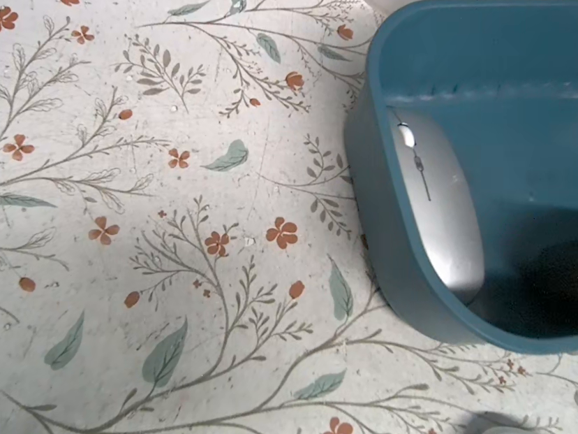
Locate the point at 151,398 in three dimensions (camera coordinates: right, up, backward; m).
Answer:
(-0.063, -0.077, -0.210)

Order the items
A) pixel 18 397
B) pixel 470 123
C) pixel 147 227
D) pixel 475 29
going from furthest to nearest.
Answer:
pixel 470 123
pixel 475 29
pixel 147 227
pixel 18 397

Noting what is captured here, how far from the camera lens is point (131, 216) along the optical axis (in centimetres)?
23.4

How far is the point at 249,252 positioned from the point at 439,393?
115 millimetres

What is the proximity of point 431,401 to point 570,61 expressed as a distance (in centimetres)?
21.1

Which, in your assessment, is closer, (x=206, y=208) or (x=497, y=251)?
(x=206, y=208)

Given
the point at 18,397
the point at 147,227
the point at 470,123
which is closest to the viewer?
the point at 18,397

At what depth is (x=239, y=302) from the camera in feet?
0.770

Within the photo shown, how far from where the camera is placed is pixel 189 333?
8.79 inches

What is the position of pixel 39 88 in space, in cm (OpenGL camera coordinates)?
(-13.8, 6.6, -24.2)

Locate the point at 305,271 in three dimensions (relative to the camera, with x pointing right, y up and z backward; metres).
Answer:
(0.007, -0.026, -0.249)

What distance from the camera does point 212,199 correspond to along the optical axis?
249 millimetres

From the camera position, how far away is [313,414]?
0.227 meters

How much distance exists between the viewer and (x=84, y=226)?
0.225m

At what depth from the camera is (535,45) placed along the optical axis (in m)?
0.285

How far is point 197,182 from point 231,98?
0.055 metres

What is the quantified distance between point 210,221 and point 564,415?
20.5cm

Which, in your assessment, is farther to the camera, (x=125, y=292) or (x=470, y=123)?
(x=470, y=123)

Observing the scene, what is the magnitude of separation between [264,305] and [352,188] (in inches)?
3.26

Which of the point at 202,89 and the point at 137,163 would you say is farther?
the point at 202,89

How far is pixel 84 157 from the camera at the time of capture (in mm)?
236

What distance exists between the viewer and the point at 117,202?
23.4 centimetres

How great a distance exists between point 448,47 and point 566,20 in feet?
0.213
